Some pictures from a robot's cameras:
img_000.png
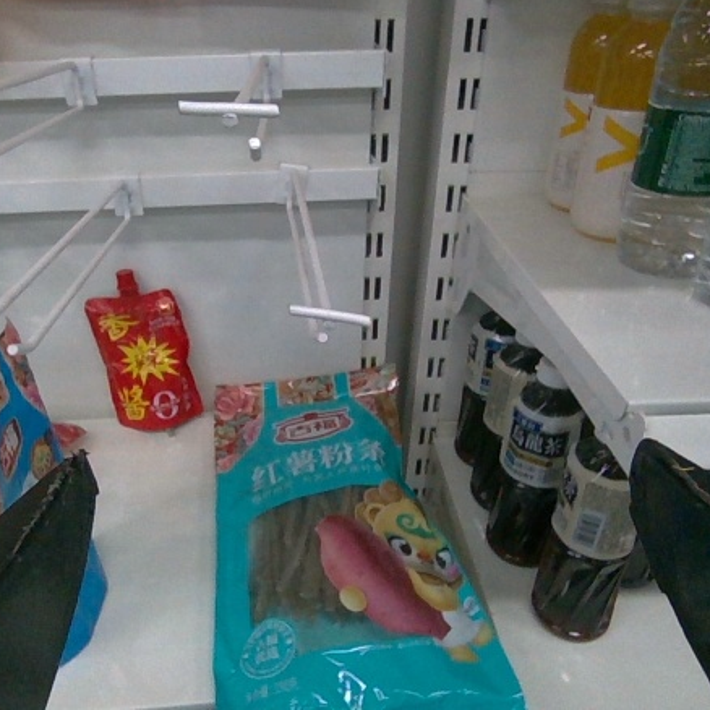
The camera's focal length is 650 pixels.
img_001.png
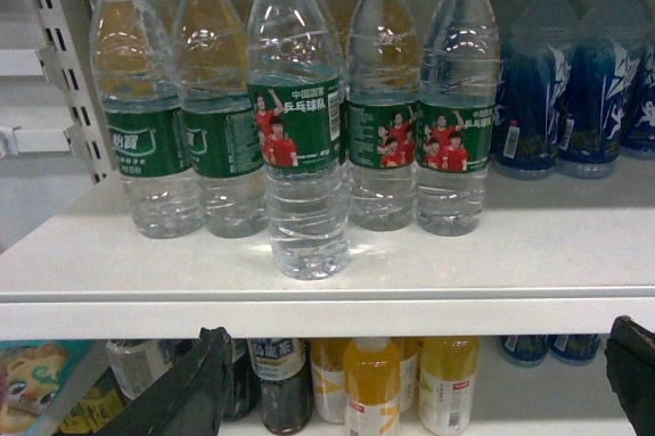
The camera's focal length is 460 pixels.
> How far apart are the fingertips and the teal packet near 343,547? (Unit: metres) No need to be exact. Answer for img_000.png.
0.43 metres
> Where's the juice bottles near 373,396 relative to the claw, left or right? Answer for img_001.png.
left
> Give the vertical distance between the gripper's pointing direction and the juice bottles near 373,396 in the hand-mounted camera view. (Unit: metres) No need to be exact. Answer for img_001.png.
down 0.32 metres
